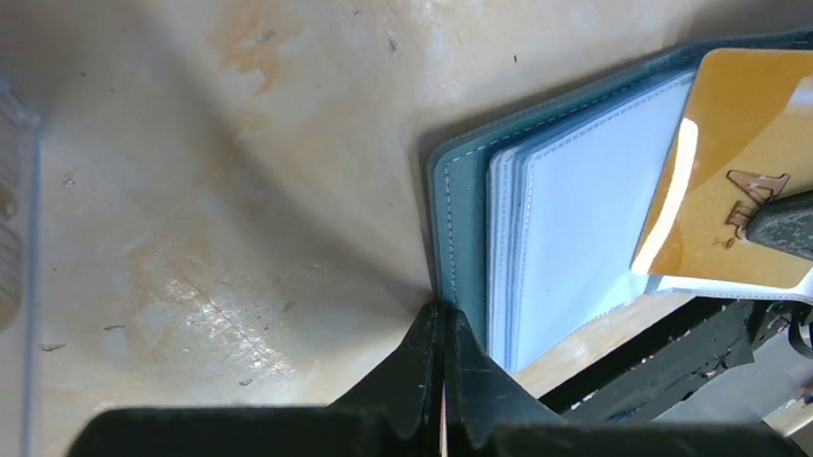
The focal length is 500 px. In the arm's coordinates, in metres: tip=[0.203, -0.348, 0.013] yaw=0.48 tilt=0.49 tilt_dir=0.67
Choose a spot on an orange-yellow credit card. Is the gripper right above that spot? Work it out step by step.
Orange-yellow credit card: at (805, 120)
Where the gripper would land: (436, 313)
Offset right in the picture: about 0.088 m
Offset up in the picture: about 0.057 m
Picture right, in the arm's axes = (cos(yaw), sin(yaw)) = (cos(0.48), sin(0.48)) = (0.887, 0.462)
Picture up, in the arm's axes = (-sin(yaw), cos(yaw)) = (-0.462, 0.887)
Move = offset right * picture right + offset up * picture up = 0.088 * (0.887, 0.462) + 0.057 * (-0.462, 0.887) = (0.052, 0.091) m
Target = tip + move = (0.203, -0.348) + (0.052, 0.091) = (0.255, -0.257) m
Length of the move = sqrt(0.052^2 + 0.091^2) = 0.105 m
Lined up (within 0.02 m)? 0.105 >= 0.02, so no
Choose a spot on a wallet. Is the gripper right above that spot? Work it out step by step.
Wallet: at (534, 275)
Where the gripper would land: (436, 313)
Offset right in the picture: about 0.023 m
Offset up in the picture: about 0.018 m
Picture right, in the arm's axes = (cos(yaw), sin(yaw)) = (cos(0.48), sin(0.48)) = (0.887, 0.462)
Picture up, in the arm's axes = (-sin(yaw), cos(yaw)) = (-0.462, 0.887)
Move = offset right * picture right + offset up * picture up = 0.023 * (0.887, 0.462) + 0.018 * (-0.462, 0.887) = (0.012, 0.027) m
Target = tip + move = (0.203, -0.348) + (0.012, 0.027) = (0.215, -0.321) m
Length of the move = sqrt(0.012^2 + 0.027^2) = 0.030 m
Lined up (within 0.02 m)? 0.030 >= 0.02, so no
